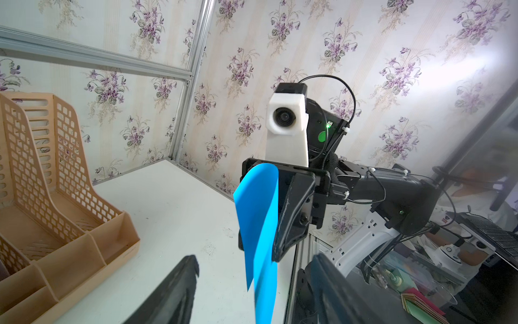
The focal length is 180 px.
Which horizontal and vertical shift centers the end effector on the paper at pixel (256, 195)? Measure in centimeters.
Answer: right: 0.0, up: 1.5
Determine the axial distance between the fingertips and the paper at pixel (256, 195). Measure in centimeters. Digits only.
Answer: 3.4
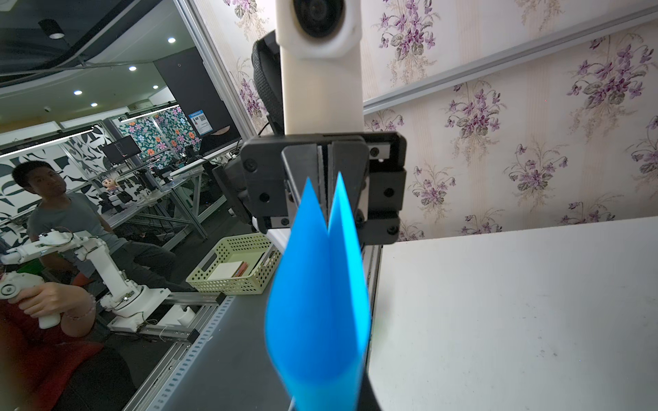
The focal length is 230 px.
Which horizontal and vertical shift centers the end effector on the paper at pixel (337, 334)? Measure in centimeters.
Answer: right: 0.1, up: 3.8
